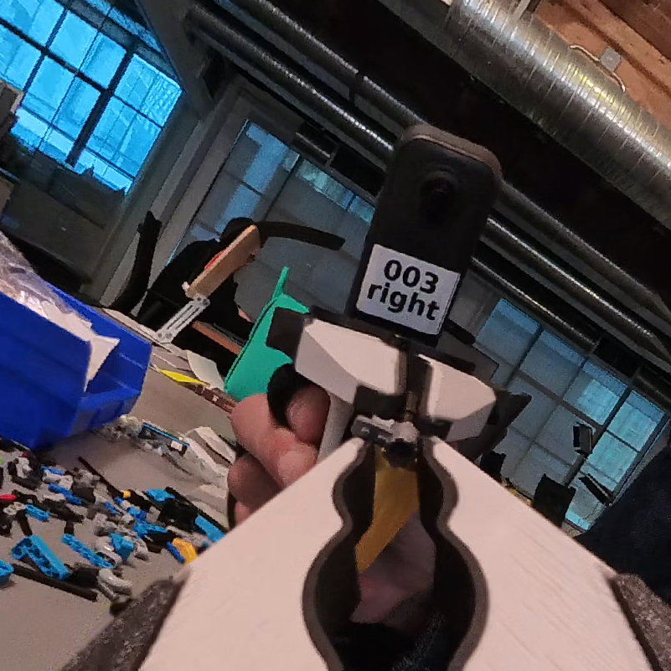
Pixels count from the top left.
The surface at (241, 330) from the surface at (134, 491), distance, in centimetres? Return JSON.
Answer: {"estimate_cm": 297.6}
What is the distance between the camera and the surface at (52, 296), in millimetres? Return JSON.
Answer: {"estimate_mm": 720}
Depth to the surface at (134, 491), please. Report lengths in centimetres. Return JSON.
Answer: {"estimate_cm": 57.2}
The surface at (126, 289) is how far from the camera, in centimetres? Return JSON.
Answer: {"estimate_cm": 362.8}
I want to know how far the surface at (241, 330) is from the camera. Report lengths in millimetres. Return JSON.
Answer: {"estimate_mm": 3534}
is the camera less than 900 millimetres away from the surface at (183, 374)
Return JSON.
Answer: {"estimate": false}
